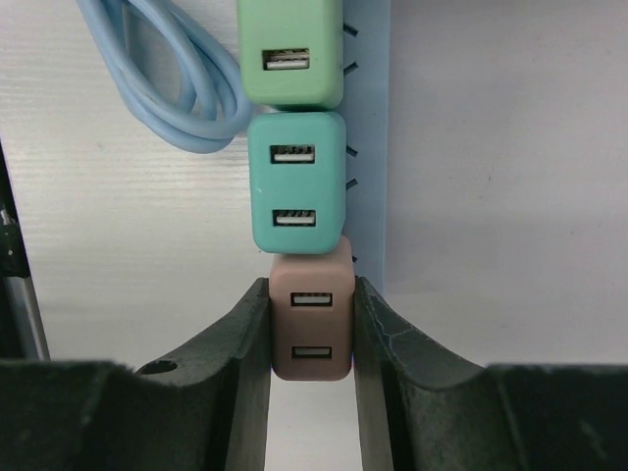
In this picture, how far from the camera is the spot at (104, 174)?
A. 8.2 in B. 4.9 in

A

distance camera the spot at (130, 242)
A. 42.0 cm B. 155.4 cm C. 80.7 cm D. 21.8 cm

D

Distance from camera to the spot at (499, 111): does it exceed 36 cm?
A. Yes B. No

B

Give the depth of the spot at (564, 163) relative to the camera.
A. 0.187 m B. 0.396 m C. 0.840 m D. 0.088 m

A

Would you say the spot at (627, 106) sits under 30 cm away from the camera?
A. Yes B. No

A

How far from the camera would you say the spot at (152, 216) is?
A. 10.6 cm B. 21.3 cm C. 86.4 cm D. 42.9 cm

B

